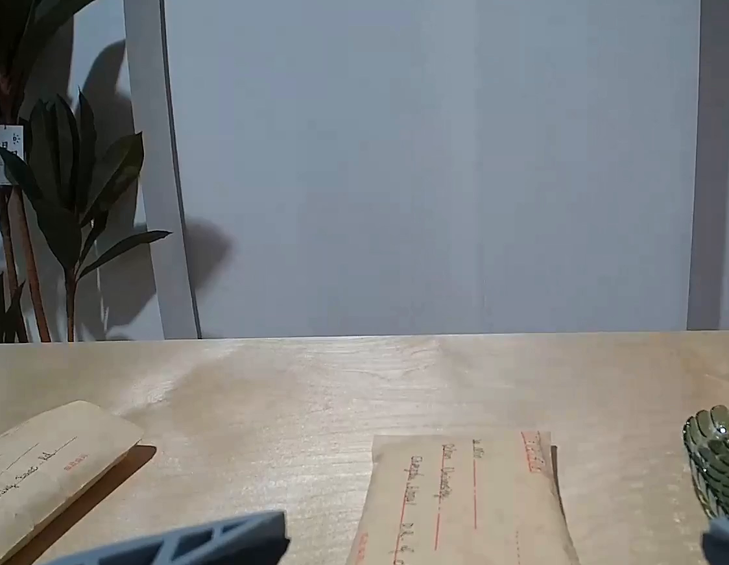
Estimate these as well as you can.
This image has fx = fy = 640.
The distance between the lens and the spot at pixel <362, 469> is 33.7 centimeters.
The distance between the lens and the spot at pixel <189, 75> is 169.0 centimeters.
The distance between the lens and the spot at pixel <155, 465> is 36.6 centimeters.
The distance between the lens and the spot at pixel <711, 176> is 150.7 centimeters.
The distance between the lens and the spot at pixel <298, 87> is 164.5 centimeters.
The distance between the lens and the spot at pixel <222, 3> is 164.3 centimeters.
